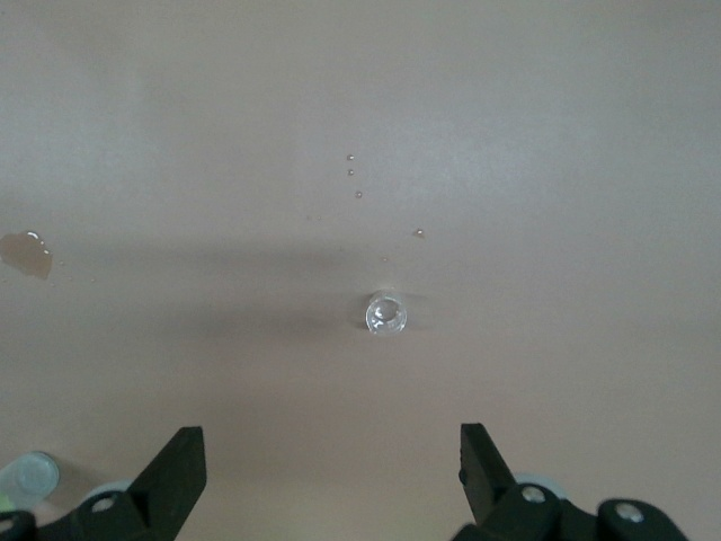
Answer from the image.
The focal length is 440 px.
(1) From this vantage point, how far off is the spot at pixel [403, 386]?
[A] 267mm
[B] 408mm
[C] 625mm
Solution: [C]
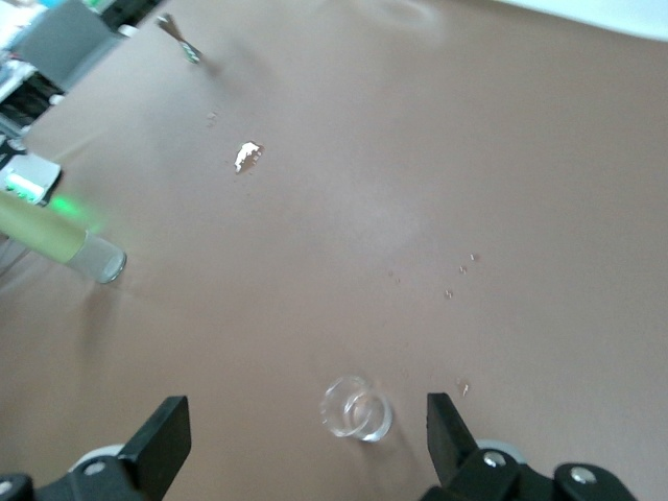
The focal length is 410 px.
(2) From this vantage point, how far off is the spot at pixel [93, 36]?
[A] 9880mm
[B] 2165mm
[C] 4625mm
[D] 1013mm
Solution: [B]
